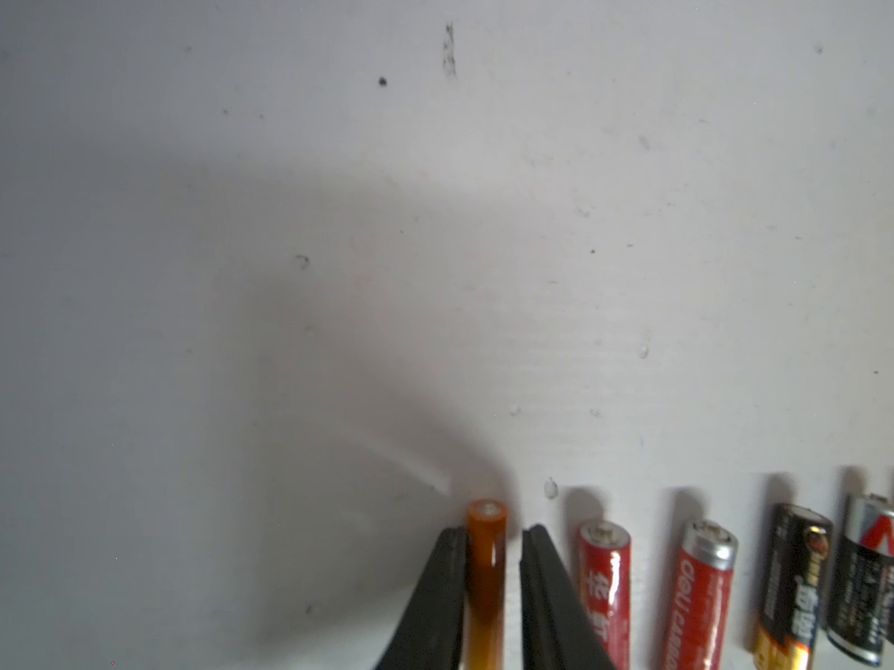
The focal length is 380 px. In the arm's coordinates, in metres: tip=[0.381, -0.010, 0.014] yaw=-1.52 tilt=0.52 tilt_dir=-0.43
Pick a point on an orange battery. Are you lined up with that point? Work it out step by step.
Orange battery: pixel (485, 579)
Where the gripper would land: (496, 541)
Error right in the image ≈ -0.005 m
Error up in the image ≈ -0.004 m
Image right, in the arm's axes = (cos(yaw), sin(yaw)) = (cos(-1.52), sin(-1.52)) = (0.051, -0.999)
Image up, in the arm's axes = (-sin(yaw), cos(yaw)) = (0.999, 0.051)
Move = error right × image right + error up × image up = -0.005 × (0.051, -0.999) + (-0.004) × (0.999, 0.051) = (-0.004, 0.005) m
Goal = tip + move = (0.381, -0.010) + (-0.004, 0.005) = (0.377, -0.005) m
Distance to move = √((-0.004)² + 0.005²) = 0.006 m
Lined up (within 0.02 m)? 0.006 < 0.02, so yes
